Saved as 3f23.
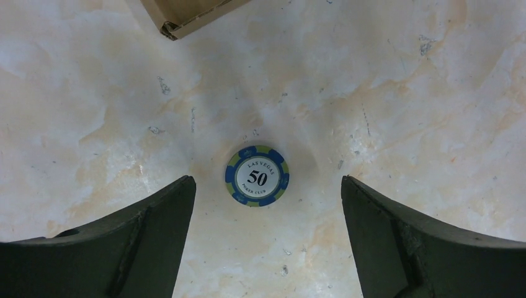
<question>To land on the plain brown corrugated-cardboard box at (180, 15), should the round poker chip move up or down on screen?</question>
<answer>up</answer>
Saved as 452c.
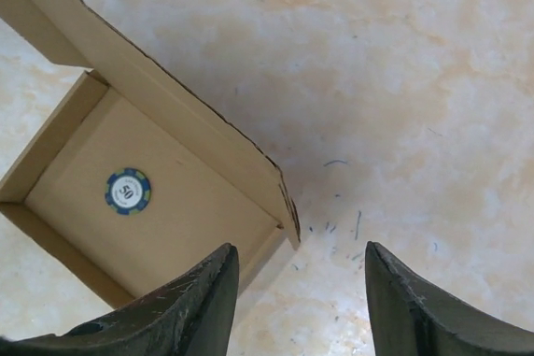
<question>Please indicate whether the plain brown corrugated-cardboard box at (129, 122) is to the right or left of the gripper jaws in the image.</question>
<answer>left</answer>
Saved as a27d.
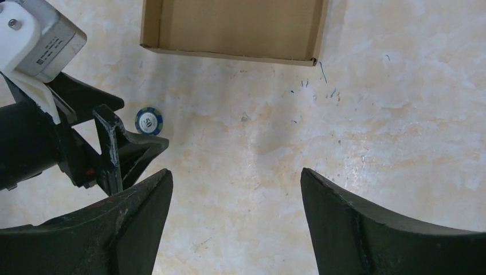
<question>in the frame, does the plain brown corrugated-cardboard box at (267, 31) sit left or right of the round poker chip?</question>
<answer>right</answer>
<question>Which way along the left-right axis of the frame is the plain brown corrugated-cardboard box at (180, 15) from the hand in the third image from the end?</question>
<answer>left</answer>
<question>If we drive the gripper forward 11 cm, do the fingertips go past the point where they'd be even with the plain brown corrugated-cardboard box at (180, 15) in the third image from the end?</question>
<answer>yep</answer>
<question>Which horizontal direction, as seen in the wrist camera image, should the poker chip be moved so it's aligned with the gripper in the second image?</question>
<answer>right</answer>
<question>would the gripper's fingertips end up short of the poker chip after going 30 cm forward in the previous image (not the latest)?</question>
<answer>nope</answer>
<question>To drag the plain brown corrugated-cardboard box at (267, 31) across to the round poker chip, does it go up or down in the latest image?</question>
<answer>down</answer>
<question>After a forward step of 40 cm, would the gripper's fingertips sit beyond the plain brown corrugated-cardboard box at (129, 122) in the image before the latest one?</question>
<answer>yep</answer>
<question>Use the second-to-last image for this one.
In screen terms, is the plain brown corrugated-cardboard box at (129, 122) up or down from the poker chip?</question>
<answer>up</answer>
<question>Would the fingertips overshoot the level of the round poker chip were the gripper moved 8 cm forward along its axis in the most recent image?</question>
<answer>nope</answer>
